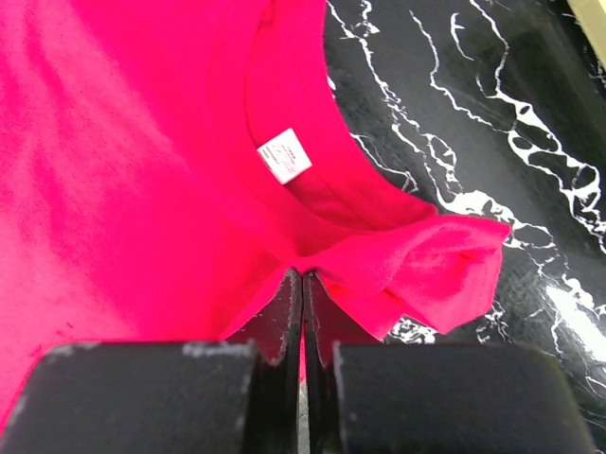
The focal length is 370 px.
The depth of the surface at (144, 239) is 21.7 cm.
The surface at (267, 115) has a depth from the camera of 20.7 cm.
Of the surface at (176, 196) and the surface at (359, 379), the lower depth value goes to the surface at (359, 379).
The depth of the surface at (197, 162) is 20.2 cm.
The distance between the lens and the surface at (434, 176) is 22.7 cm.
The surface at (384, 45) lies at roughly 20.9 cm from the camera.
